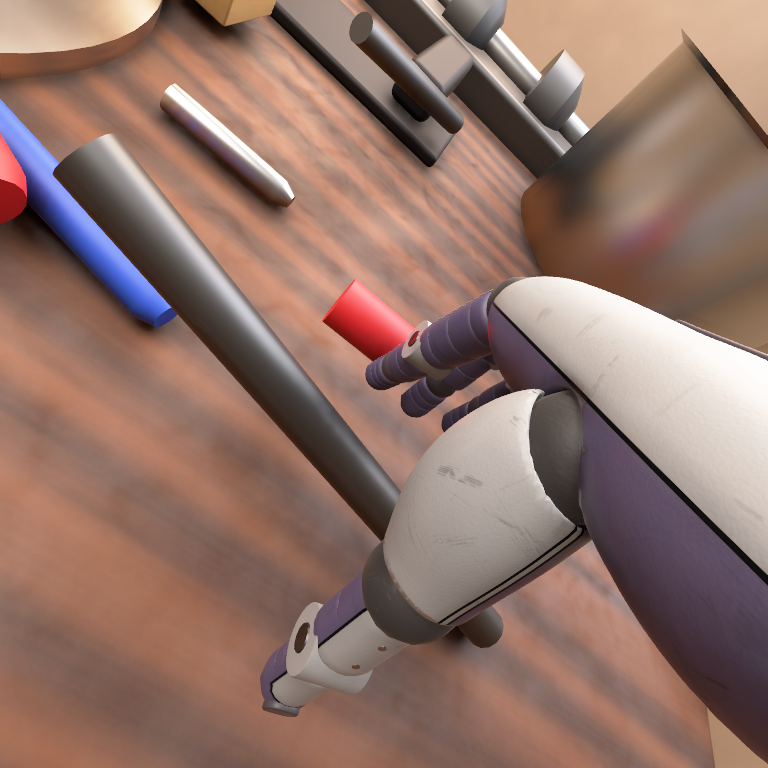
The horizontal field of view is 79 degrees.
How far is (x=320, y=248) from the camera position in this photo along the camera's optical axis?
342 millimetres

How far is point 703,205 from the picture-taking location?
1.408 ft

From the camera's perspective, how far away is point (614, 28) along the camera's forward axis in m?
1.728

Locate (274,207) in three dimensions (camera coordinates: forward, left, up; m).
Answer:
(0.334, 0.079, 0.127)

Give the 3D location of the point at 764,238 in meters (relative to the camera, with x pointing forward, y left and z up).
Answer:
(0.416, -0.342, 0.131)

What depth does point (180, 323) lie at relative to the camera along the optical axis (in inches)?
9.77

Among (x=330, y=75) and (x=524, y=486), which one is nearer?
(x=524, y=486)

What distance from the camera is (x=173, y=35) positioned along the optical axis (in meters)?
0.356

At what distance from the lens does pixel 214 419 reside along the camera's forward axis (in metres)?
0.235

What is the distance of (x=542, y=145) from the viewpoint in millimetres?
677

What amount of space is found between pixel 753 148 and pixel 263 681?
0.525 metres

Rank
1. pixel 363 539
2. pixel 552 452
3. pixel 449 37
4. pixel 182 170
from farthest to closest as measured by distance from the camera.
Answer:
pixel 449 37 → pixel 182 170 → pixel 363 539 → pixel 552 452

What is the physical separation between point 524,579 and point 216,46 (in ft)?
1.516

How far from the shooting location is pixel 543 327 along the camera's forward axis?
0.098 m

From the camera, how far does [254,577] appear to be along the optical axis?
0.694 ft

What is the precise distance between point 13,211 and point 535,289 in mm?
223

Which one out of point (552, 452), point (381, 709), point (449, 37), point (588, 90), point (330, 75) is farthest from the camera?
point (588, 90)

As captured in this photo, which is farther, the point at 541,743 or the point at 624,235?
the point at 624,235

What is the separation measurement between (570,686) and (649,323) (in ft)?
0.977

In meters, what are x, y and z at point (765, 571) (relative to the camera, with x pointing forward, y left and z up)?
(0.047, -0.039, -0.019)

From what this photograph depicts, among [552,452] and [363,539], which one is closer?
[552,452]

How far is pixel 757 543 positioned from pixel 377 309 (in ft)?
0.643

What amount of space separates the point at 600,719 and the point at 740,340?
0.417 m
